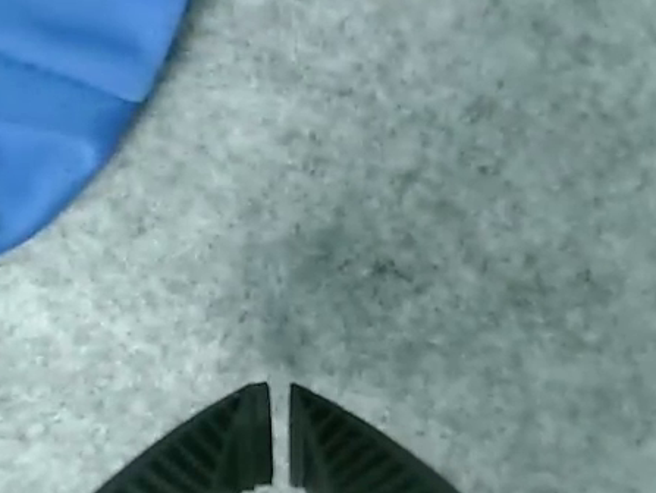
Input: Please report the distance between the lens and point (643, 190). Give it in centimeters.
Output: I'd say 13 cm.
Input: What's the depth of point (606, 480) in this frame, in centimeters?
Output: Point (606, 480) sits about 15 cm away.
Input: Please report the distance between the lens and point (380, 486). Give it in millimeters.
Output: 97 mm, roughly.
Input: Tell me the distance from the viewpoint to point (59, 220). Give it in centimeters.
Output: Looks like 12 cm.
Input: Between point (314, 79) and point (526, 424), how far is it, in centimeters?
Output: Around 8 cm, point to point.
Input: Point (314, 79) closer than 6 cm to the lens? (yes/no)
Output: No.
